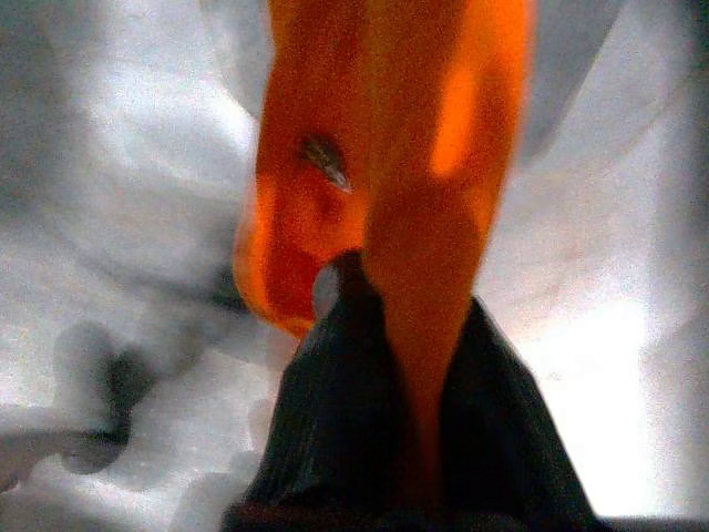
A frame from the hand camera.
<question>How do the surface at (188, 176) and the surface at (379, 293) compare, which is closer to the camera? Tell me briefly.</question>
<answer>The surface at (379, 293) is closer to the camera.</answer>
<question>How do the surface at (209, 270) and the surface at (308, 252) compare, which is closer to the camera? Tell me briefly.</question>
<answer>The surface at (308, 252) is closer to the camera.</answer>
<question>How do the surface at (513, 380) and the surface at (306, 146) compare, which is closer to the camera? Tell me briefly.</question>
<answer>The surface at (513, 380) is closer to the camera.</answer>
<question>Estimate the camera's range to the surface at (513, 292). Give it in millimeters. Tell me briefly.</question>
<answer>I'd say 650 mm.</answer>
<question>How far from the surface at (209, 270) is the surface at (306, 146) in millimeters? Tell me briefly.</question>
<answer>Straight line: 529 mm.</answer>
